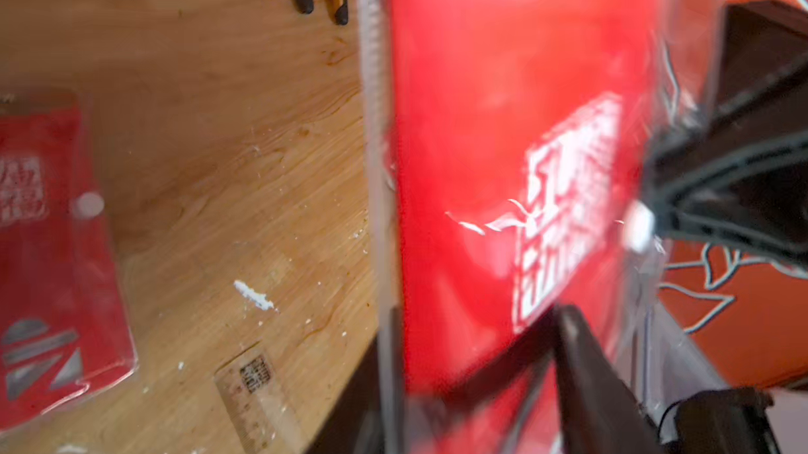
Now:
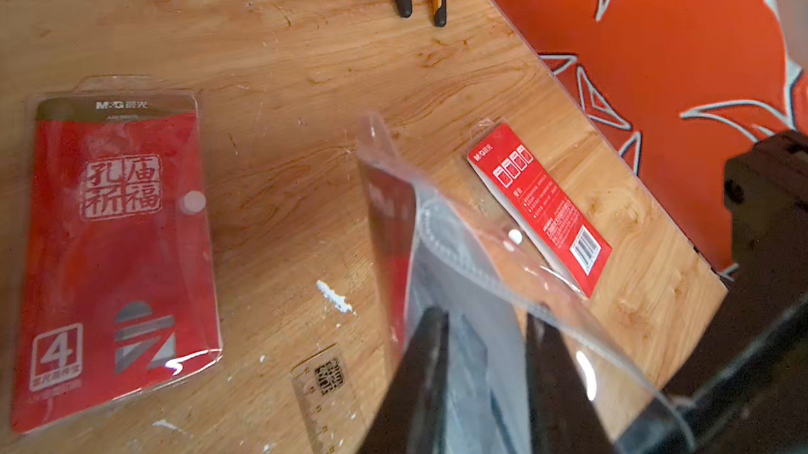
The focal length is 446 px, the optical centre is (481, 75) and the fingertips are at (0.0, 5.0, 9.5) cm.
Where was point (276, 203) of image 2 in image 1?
[182, 204]
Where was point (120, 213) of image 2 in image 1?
out of view
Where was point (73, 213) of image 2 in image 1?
out of view
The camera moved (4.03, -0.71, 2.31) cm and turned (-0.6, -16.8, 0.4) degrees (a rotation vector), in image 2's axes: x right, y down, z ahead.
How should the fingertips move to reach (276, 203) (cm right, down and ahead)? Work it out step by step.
Same point in image 1: (182, 204)
Lens distortion: small
Corrected for the turn = (182, 204) rotated by (0.6, 16.8, -0.4) degrees = (346, 184)
Disparity in x = 346 - 276 = 70 px
Pixels from centre = 346 - 481 = -135 px
Depth = (focal length × move right - pixels from centre × move ahead) / disparity = (446 × 4.03 - (-135) × 2.31) / 70 = (1797.38 - (-311.85)) / 70 = 2109.23 / 70 = 30.1 cm
Right of the camera ≈ -13.9 cm
Down from the camera ≈ 8.1 cm
Offset = (right, down, depth) - fingertips = (-13.9, 8.1, 30.1) - (0.0, 5.0, 9.5) = (-13.9, 3.1, 20.6) cm
Between the fingers? no
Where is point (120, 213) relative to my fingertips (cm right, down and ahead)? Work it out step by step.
Same point in image 1: out of view, so can't triangulate
Estimated depth ≈ 24.7 cm
Right of the camera ≈ -20.1 cm
Down from the camera ≈ 7.2 cm
Offset = (right, down, depth) - fingertips = (-20.1, 7.2, 24.7) - (0.0, 5.0, 9.5) = (-20.1, 2.2, 15.2) cm
Between the fingers? no
